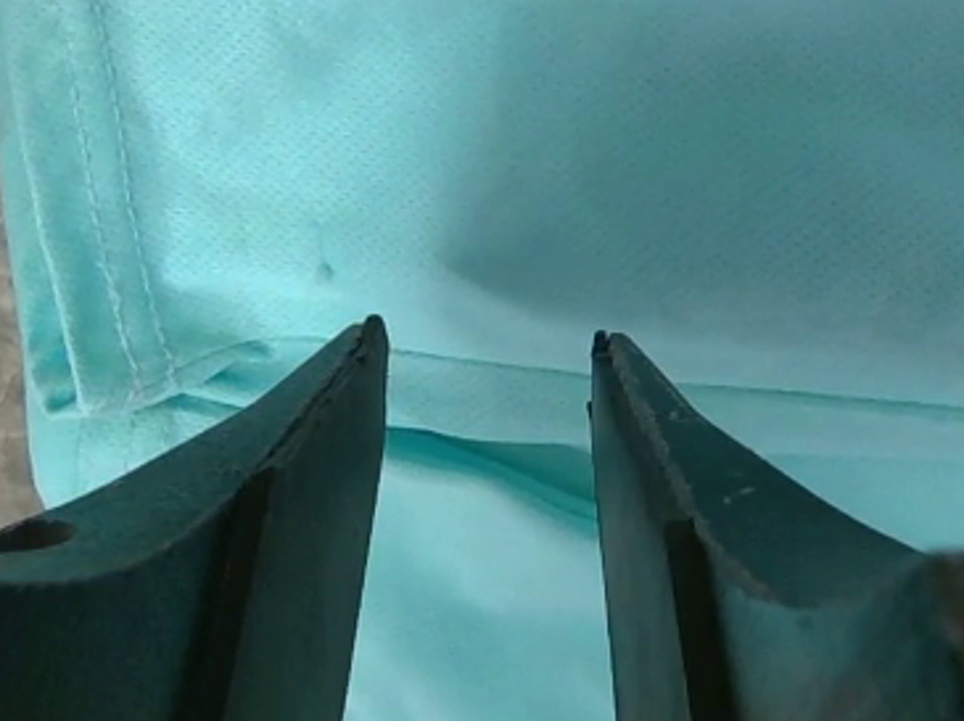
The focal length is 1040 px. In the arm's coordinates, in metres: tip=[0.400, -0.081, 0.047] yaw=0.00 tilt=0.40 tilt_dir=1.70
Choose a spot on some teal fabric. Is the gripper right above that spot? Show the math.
Teal fabric: pixel (891, 62)
Where the gripper would land: (504, 252)
Gap right in the image ≈ 0.059 m
Gap up in the image ≈ 0.035 m
Image right, in the arm's axes = (cos(yaw), sin(yaw)) = (cos(0.00), sin(0.00)) = (1.000, 0.000)
Image up, in the arm's axes = (-sin(yaw), cos(yaw)) = (0.000, 1.000)
Move = gap right * image right + gap up * image up = 0.059 * (1.000, 0.000) + 0.035 * (0.000, 1.000) = (0.059, 0.035) m
New position = tip + move = (0.400, -0.081) + (0.059, 0.035) = (0.459, -0.046) m
Length of the move = sqrt(0.059^2 + 0.035^2) = 0.069 m
Lined up (within 0.02 m)? 0.069 >= 0.02, so no
